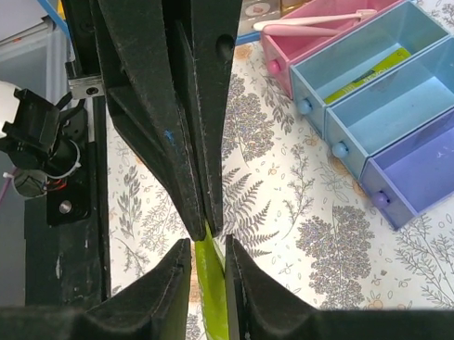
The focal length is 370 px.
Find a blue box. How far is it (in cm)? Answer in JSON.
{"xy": [406, 27], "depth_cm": 46.6}
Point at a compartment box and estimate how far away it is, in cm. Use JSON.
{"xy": [416, 173], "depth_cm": 43.5}
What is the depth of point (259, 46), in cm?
55.9
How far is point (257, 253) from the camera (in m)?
0.455
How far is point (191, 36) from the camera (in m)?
0.129
